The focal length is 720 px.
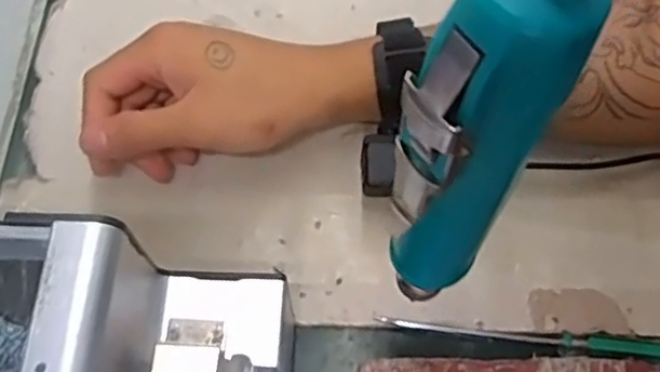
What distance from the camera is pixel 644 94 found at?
373mm

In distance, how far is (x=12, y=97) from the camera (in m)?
0.45

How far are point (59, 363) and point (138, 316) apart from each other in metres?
0.07

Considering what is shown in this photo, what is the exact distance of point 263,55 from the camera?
1.262 feet

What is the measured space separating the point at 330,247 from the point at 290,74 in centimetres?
9.9

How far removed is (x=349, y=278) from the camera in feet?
1.31

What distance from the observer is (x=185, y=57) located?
0.37m

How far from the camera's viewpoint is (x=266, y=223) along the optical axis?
16.22 inches

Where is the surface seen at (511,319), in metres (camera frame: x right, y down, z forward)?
(0.098, 0.072, 0.387)

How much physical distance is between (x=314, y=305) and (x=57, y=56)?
22.2 cm

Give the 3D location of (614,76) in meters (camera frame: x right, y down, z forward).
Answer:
(0.149, -0.058, 0.371)

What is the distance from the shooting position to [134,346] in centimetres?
30.2

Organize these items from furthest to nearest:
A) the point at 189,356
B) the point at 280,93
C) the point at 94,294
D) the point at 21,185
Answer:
the point at 21,185 → the point at 280,93 → the point at 189,356 → the point at 94,294

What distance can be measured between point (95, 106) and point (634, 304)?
0.31 m

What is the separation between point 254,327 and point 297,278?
0.118 feet

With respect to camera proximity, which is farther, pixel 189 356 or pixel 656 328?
pixel 656 328

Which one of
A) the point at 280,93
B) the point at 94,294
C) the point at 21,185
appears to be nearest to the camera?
the point at 94,294

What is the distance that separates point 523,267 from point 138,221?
0.706 feet

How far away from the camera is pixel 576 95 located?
0.38m

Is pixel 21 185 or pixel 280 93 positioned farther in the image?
pixel 21 185

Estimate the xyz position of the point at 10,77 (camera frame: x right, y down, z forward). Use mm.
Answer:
(-194, -66, 451)

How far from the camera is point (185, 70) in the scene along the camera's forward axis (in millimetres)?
374

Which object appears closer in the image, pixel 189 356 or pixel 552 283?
pixel 189 356
